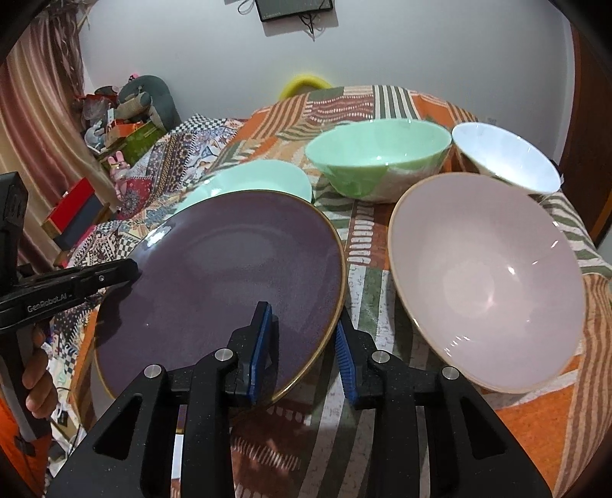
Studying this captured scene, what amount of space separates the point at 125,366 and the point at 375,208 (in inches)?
9.23

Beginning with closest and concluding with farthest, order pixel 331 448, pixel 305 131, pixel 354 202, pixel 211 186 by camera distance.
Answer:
pixel 331 448 → pixel 354 202 → pixel 211 186 → pixel 305 131

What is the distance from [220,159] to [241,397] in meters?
0.583

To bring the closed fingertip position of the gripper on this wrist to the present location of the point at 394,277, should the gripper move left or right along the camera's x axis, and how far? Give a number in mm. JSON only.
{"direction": "right", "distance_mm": 45}

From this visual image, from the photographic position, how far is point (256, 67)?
1.072 m

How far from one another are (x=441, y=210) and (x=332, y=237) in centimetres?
8.4

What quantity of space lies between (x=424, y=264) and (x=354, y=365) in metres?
0.102

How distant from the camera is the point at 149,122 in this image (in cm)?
114.3

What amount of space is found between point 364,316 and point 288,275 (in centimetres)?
5.7

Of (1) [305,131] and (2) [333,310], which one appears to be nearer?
(2) [333,310]

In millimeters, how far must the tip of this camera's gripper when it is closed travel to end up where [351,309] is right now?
40

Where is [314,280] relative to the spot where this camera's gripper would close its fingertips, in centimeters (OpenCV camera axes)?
(0.7, -2.2, 0.4)

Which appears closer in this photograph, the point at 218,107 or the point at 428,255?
the point at 428,255

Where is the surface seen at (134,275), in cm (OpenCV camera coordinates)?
(-14.9, 1.9, 17.6)

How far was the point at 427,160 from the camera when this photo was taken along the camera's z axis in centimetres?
14.5

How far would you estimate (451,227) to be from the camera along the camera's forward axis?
0.148m

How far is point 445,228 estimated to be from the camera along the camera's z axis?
14.8 cm

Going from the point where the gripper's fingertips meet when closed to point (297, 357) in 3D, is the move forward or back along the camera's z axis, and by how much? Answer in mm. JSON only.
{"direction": "back", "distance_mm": 29}

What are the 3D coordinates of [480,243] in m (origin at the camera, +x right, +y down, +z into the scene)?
(0.141, -0.009, 0.144)

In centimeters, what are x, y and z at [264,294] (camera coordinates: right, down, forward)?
(-2.1, 2.4, 14.1)

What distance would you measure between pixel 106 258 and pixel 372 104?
838 millimetres

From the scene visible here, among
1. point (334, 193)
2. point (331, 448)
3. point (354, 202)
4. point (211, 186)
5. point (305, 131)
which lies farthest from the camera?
point (305, 131)

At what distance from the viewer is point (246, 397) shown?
0.062 meters

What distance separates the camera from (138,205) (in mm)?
718

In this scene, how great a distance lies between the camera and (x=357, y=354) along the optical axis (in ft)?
0.257

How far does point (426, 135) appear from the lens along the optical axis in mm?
196
